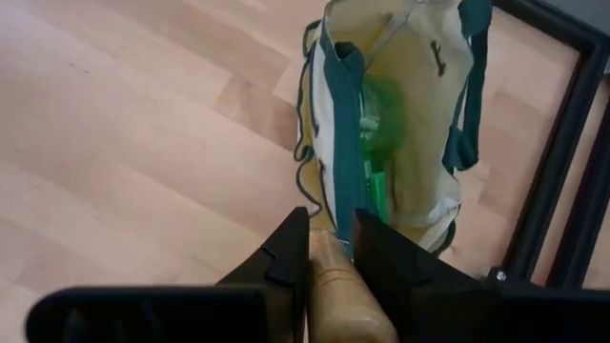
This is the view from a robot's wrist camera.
Between the spot at pixel 479,160 and the spot at pixel 28,284, the lens is nearest to the spot at pixel 28,284.
Between the spot at pixel 274,176 and the spot at pixel 564,28, the one closer to the camera is the spot at pixel 274,176.
A straight line from the spot at pixel 70,278 to the spot at pixel 597,215 would be five hundred sixty-one millimetres long.
From the lens, the spot at pixel 247,178 is about three hundred twenty-four millimetres away.
Of the spot at pixel 70,278 and the spot at pixel 597,215, the camera is closer to the spot at pixel 70,278.
